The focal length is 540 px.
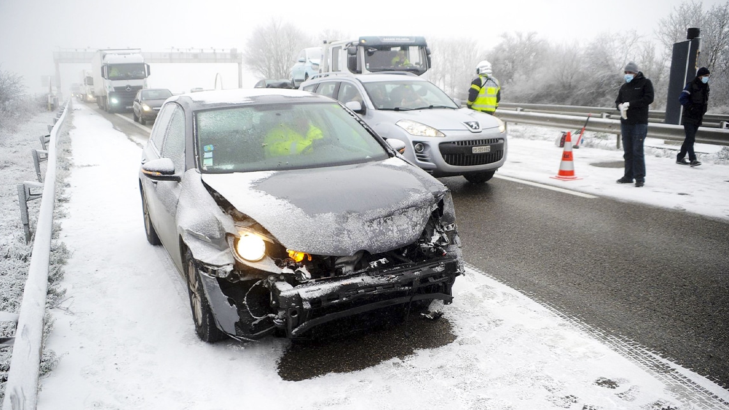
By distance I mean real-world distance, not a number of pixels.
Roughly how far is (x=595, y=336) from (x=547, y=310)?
0.45m

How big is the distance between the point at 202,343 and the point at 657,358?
9.23 feet

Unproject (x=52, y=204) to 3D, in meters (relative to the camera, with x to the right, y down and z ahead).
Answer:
(-2.96, 0.00, 5.18)

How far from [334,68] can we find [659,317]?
48.7ft

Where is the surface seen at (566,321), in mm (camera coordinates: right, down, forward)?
(1395, 806, 3759)

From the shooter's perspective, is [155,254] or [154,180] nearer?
[154,180]

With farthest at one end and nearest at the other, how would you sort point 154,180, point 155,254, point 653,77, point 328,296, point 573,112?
point 653,77 → point 573,112 → point 155,254 → point 154,180 → point 328,296

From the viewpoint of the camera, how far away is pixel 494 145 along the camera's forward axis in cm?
808

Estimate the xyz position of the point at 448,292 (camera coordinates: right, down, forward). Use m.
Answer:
(0.55, 0.58, 3.58)

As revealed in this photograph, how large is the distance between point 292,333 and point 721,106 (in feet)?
86.0

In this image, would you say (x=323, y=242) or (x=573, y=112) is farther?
(x=573, y=112)

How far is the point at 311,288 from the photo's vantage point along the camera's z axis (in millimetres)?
2983

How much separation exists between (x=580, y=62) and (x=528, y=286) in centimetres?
3605

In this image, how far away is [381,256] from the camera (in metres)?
3.29

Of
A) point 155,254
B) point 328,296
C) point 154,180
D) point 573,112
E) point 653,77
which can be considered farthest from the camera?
point 653,77

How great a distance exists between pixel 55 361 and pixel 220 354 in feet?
3.15

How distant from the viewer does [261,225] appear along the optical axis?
10.3 ft

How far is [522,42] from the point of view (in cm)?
4363

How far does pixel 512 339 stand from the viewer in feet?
11.5

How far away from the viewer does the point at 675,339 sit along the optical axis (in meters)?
3.47

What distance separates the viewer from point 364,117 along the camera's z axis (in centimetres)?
880

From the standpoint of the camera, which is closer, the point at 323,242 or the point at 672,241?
the point at 323,242

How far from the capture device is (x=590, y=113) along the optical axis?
2195 centimetres
